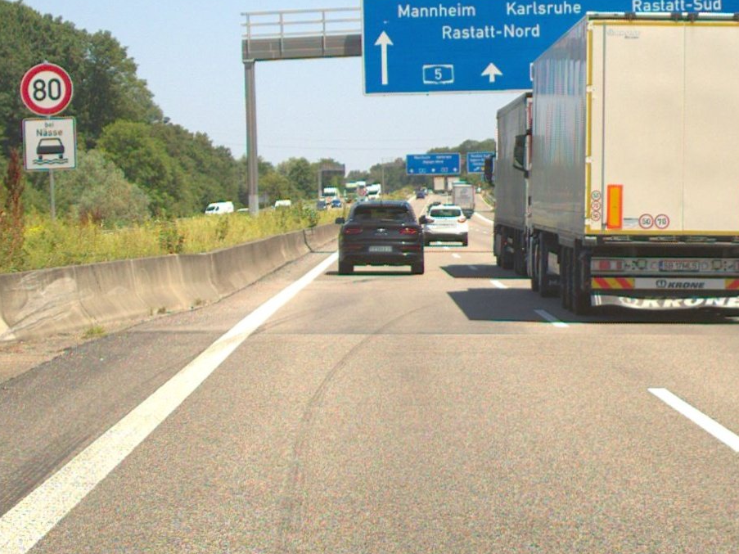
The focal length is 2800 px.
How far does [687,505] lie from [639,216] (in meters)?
20.6

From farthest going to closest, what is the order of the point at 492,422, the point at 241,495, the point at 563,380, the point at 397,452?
the point at 563,380, the point at 492,422, the point at 397,452, the point at 241,495

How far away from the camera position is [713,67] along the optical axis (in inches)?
1382

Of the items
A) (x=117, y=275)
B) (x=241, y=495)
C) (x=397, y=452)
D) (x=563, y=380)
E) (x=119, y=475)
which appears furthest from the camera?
(x=117, y=275)

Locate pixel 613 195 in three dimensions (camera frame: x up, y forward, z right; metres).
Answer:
(1.00, 34.84, 3.04)

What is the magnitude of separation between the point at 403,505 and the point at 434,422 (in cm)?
545

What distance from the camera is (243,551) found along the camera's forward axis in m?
12.6

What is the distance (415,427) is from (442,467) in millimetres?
2983

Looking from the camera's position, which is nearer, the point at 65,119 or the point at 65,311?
the point at 65,311

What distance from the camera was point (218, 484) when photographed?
15591 millimetres

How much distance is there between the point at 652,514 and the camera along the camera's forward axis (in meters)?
14.1

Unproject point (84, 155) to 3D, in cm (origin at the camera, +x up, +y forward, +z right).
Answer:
(172, 4005, -406)

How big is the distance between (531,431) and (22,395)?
5.32m

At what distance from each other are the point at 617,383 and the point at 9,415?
5.99m

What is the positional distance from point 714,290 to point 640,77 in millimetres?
2843

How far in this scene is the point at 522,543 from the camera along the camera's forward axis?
13004 mm

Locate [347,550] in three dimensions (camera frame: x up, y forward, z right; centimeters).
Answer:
(-123, 1269, -10)

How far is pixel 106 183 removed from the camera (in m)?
40.1

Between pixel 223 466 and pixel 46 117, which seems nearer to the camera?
pixel 223 466

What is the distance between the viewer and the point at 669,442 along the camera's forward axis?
1839cm

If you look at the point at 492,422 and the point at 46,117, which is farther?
the point at 46,117

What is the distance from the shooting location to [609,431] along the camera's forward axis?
1924cm

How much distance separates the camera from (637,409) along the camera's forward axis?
21.2 meters
